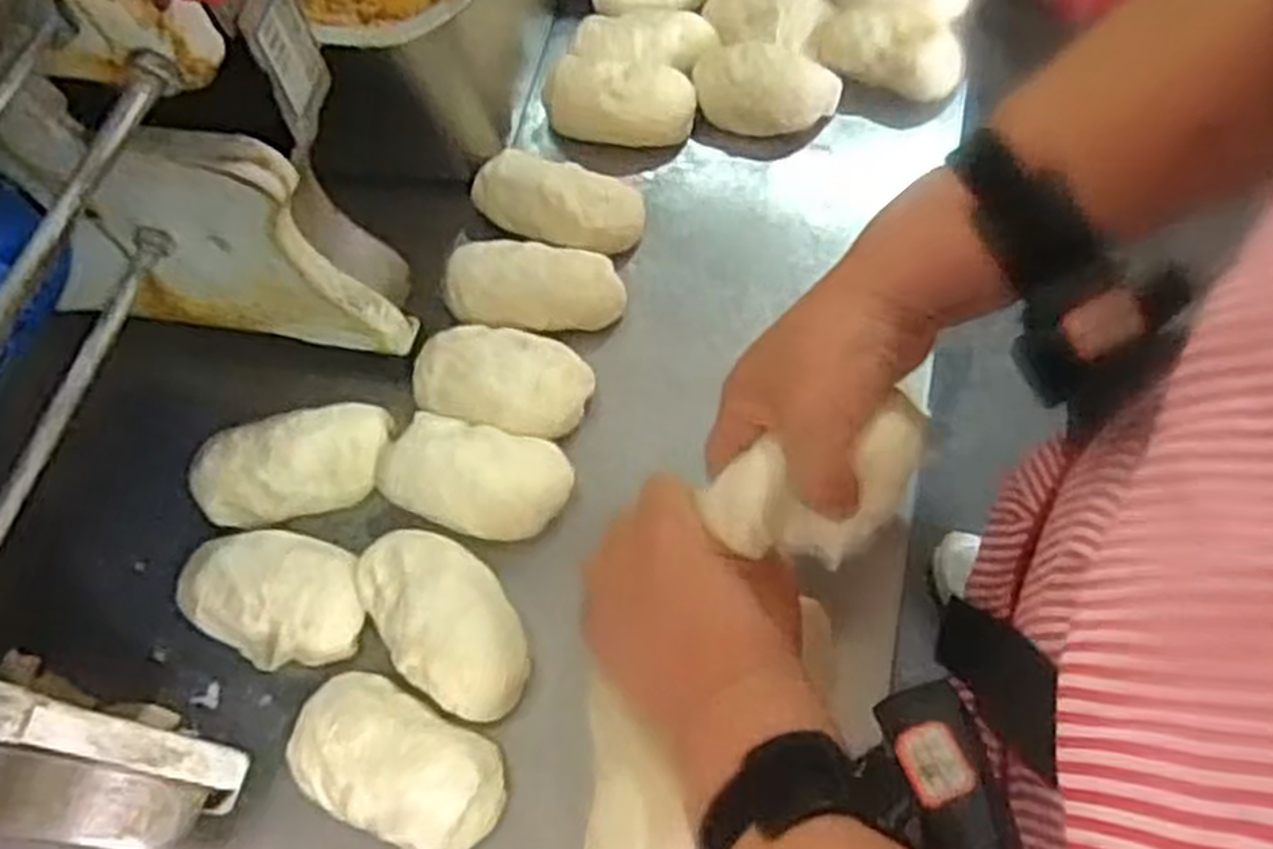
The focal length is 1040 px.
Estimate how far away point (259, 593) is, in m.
0.471
